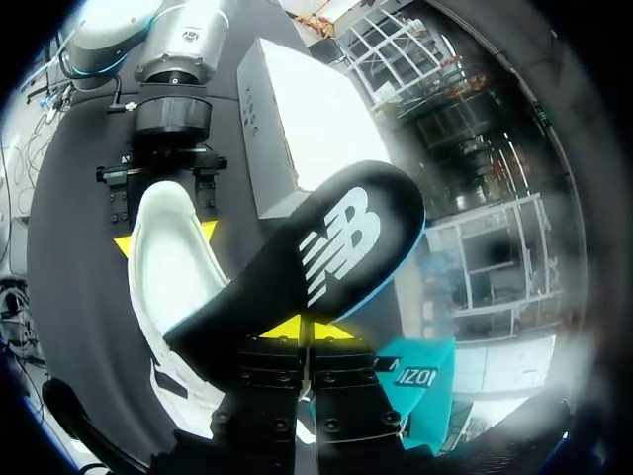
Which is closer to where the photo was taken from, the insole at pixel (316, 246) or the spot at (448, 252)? the insole at pixel (316, 246)
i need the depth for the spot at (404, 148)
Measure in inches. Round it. around 119 inches
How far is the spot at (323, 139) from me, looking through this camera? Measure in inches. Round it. around 11 inches
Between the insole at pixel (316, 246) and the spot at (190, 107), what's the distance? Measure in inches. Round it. around 5 inches
